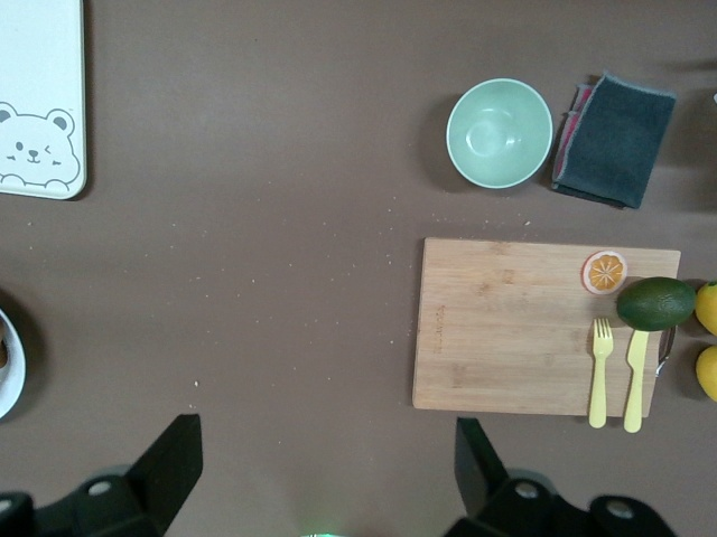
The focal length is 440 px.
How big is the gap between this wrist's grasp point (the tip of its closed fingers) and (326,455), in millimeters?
515

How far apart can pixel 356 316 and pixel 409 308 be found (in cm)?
7.2

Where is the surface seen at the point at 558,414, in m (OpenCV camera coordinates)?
(0.273, 0.200, 0.595)

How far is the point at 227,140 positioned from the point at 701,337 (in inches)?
26.82

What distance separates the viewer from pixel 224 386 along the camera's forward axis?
61.2 cm

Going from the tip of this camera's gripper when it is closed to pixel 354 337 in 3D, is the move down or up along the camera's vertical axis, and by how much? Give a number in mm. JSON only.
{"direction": "down", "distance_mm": 32}

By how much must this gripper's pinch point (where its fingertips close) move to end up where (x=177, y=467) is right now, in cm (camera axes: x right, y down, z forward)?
(-4.5, 0.0, -3.4)

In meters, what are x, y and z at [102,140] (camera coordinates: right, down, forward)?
(-0.329, -0.165, 0.546)

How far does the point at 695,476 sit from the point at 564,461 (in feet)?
0.630

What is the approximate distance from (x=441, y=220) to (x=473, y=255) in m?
0.060

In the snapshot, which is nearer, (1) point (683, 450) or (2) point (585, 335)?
(2) point (585, 335)

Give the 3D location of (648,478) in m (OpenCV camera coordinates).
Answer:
(0.419, 0.305, 0.628)

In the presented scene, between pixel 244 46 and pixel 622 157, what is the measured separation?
0.476 meters

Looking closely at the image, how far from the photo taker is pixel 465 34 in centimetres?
51.4

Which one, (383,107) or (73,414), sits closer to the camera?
(383,107)

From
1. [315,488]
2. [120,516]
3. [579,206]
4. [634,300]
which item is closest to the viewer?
[120,516]

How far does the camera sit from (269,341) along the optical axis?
1.958ft

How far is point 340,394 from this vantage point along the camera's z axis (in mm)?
610

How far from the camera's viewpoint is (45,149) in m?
0.545

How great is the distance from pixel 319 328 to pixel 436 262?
0.180 m

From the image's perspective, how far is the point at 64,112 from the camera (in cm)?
53.6

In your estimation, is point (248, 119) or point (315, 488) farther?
point (315, 488)

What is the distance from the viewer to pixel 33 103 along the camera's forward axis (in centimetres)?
53.4

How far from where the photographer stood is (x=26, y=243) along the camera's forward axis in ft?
1.884

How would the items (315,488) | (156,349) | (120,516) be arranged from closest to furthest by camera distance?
(120,516) < (156,349) < (315,488)

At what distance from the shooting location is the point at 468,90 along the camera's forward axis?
52.6 centimetres

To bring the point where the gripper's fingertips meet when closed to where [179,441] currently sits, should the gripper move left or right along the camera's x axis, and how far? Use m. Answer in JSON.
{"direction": "left", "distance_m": 0.045}
